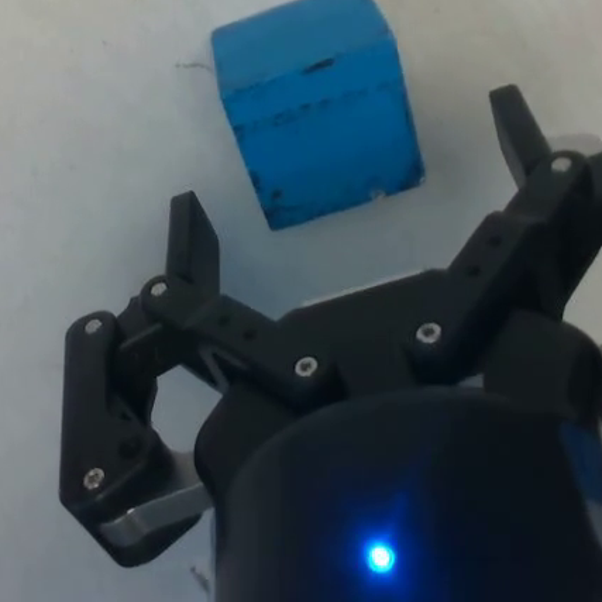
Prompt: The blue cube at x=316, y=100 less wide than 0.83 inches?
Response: no

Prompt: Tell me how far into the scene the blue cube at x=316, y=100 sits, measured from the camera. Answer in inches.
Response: The camera is 9.3 inches from the blue cube at x=316, y=100.

